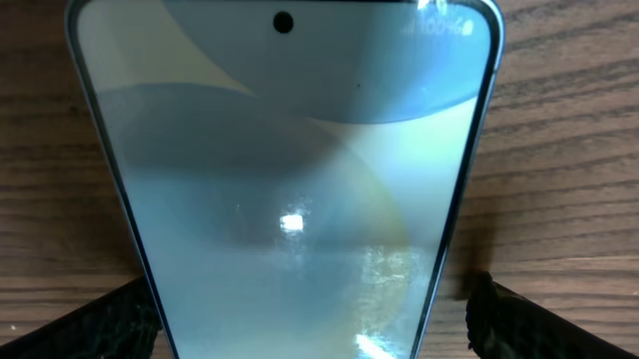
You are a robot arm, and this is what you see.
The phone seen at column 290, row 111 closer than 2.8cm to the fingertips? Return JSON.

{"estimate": false}

